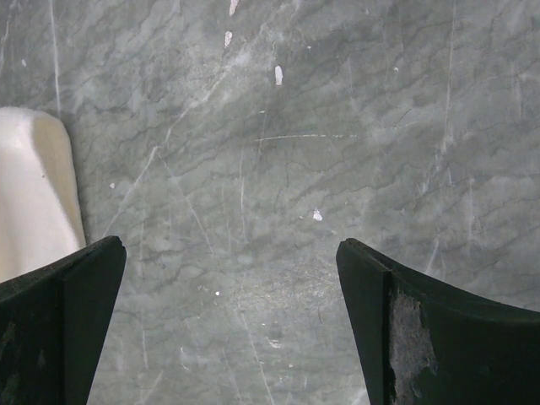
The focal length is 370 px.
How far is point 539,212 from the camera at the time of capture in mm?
140

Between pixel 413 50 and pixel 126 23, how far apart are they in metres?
0.149

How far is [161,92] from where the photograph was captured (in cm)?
19.5

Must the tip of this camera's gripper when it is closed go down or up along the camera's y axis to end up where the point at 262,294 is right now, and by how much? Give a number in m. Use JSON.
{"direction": "down", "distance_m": 0.032}

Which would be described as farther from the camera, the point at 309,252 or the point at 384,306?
the point at 309,252

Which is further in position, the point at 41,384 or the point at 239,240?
the point at 239,240

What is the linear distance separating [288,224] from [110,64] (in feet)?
0.456

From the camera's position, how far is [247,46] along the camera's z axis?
17.0cm

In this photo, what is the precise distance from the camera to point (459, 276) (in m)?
0.157

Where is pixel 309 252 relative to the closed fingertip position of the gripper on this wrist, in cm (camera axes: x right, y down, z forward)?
(3.6, 0.7, 3.4)

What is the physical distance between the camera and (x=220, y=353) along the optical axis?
0.222m

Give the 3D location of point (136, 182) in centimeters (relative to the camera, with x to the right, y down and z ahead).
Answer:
(-8.2, -1.2, 21.8)

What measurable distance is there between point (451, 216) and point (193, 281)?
0.466ft

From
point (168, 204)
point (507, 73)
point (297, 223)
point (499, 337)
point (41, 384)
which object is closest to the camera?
point (499, 337)

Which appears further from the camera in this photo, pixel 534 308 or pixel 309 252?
pixel 309 252

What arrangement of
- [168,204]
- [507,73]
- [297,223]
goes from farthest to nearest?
[168,204] > [297,223] > [507,73]

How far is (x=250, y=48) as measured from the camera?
0.557 ft

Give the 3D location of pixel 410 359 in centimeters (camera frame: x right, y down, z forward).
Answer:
(3.2, 3.6, 8.6)

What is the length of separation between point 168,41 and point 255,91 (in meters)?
0.057

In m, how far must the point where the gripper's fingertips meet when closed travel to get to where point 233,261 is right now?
0.055

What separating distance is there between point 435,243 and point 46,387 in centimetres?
14.6

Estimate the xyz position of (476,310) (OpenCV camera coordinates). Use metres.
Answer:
(0.040, 0.021, 0.074)

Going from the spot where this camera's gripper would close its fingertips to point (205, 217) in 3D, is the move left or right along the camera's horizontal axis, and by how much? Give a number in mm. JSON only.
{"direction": "left", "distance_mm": 20}

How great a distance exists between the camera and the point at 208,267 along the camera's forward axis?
0.210 metres

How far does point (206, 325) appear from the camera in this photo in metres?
0.221

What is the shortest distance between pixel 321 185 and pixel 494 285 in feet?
0.263

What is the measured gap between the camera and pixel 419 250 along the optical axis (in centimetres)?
16.1
